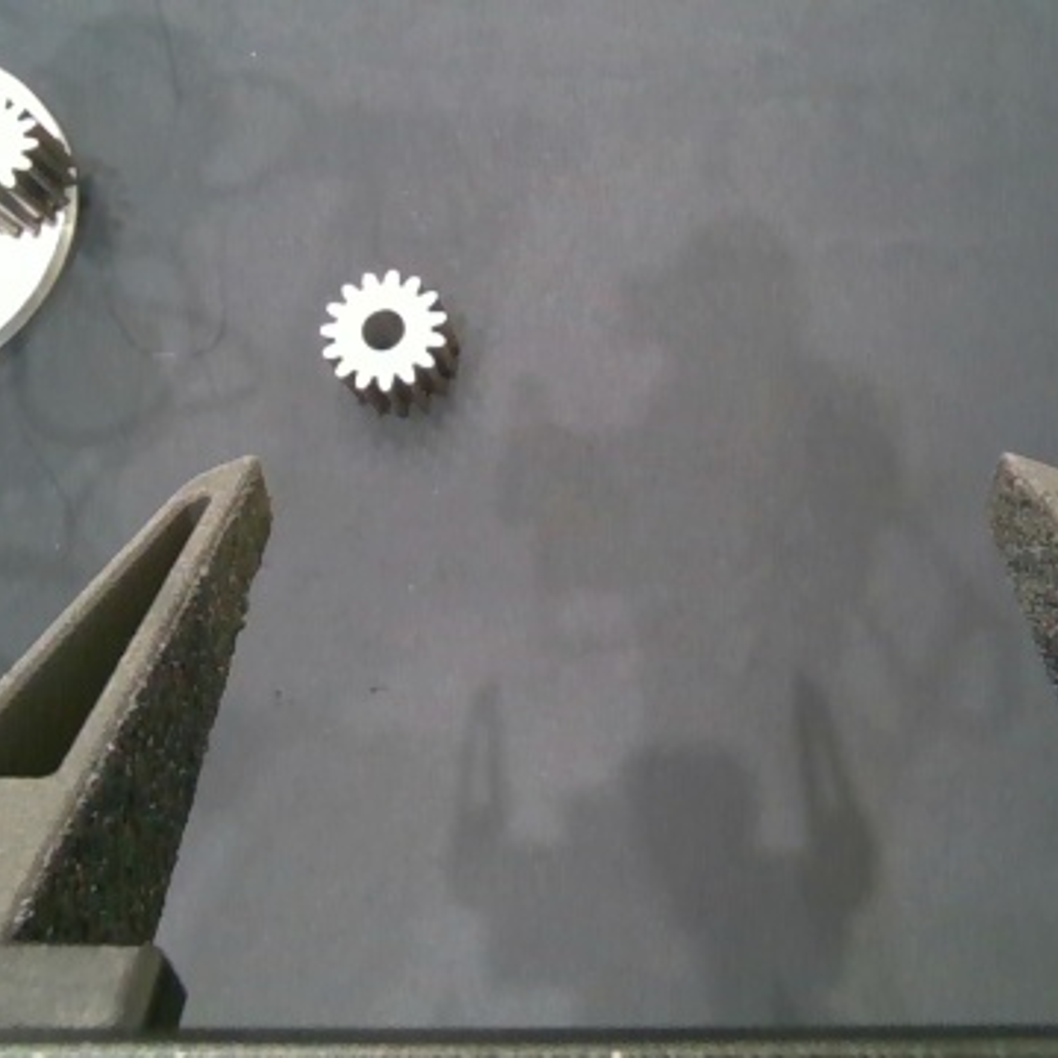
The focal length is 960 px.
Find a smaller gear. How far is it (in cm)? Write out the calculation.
Position in the image: (392, 351)
Edges: (344, 291), (442, 389)
Apparent span = sqrt((442 - 344)^2 + (389 - 291)^2) = 139 px
Physical span ≈ 4.5 cm
Depth = focal length * physical span / apparent span = 960 * 4.5 / 139 = 31.1 cm
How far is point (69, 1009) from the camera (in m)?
0.06
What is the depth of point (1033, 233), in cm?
32.6
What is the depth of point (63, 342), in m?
0.35
